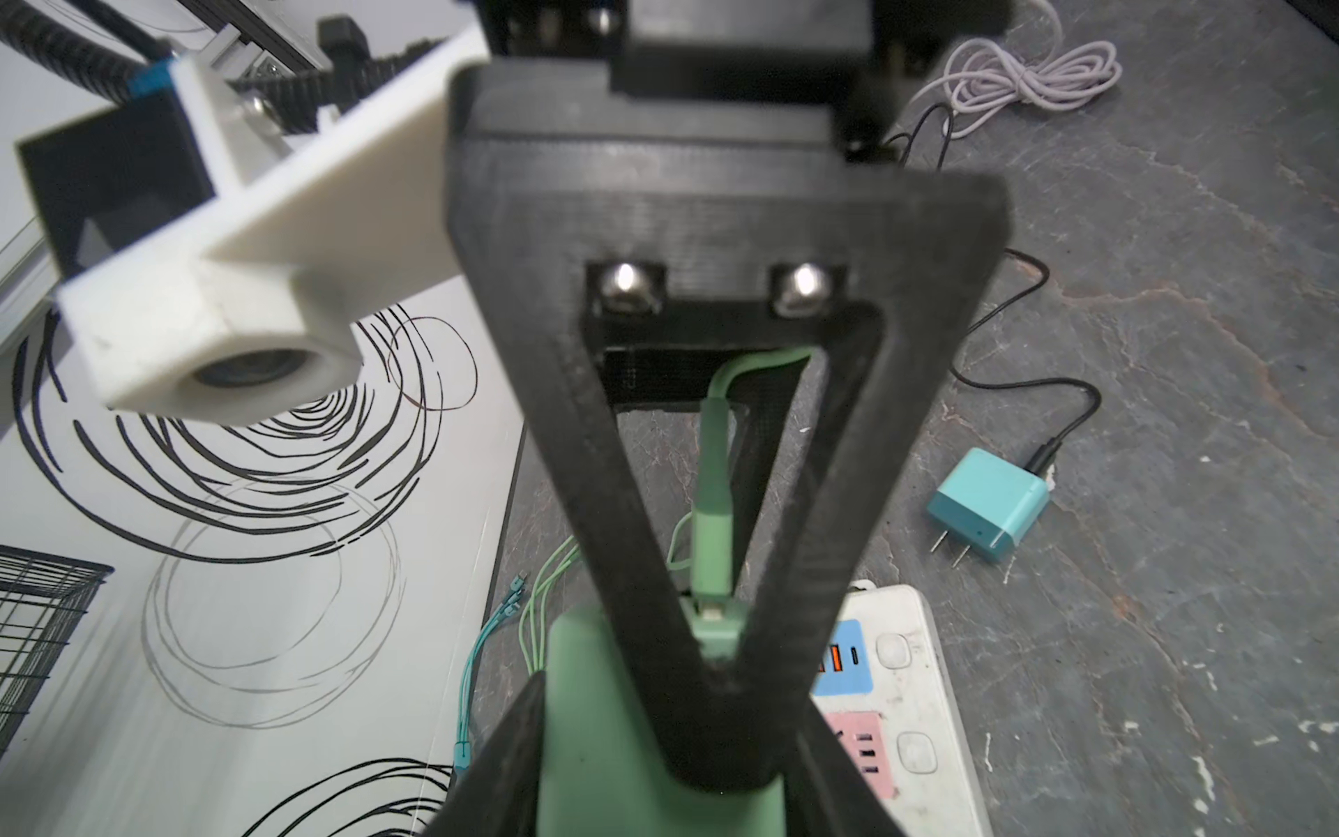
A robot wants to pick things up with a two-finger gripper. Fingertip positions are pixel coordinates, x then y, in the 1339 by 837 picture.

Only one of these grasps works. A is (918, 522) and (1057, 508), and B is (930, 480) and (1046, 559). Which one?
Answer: B

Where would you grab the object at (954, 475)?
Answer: [[917, 467], [1076, 566]]

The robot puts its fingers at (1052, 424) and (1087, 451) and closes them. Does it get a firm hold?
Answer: Yes

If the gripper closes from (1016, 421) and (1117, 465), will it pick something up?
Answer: Yes

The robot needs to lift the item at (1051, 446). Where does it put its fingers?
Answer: [[1048, 418], [1101, 444]]

